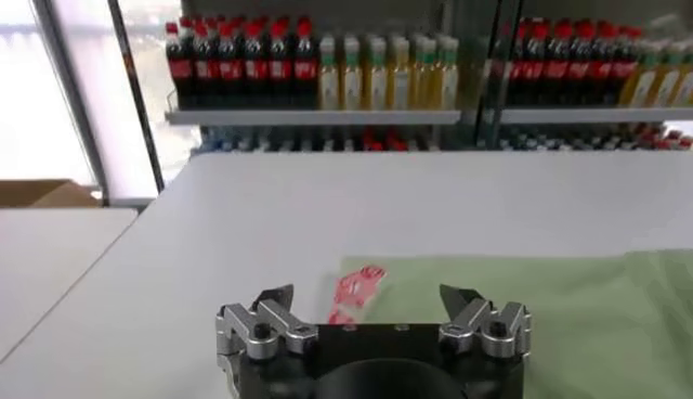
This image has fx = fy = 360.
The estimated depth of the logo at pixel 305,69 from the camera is 40.6 in.
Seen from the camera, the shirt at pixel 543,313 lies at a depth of 11.7 in.
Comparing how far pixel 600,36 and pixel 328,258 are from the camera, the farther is pixel 600,36.
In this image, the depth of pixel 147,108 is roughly 63.8 in.
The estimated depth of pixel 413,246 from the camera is 14.8 in.
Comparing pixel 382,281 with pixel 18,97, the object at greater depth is pixel 18,97.
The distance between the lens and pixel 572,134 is 53.3 in.
